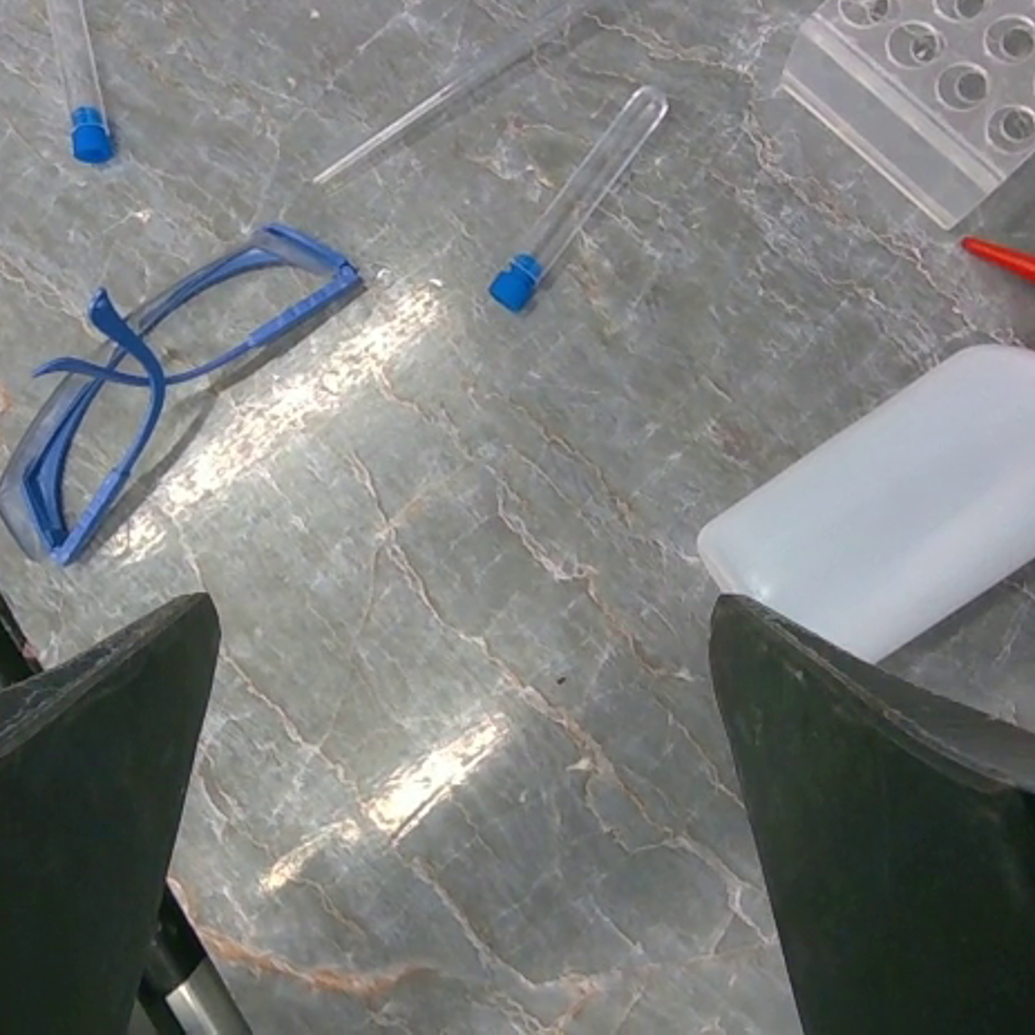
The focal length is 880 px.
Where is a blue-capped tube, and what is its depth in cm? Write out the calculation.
Pixel: (577, 197)
Edge pixels: (502, 303), (658, 90)
Size in the image = sqrt((658 - 502)**2 + (303 - 90)**2) = 264 px
Physical size ~ 8.9 cm
Depth = focal length * physical size / size in the image = 880 * 8.9 / 264 = 29.7 cm
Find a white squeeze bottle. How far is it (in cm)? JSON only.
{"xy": [913, 499], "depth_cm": 23.4}
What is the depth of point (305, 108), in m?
0.316
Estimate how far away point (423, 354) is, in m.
0.306
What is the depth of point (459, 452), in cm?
30.3
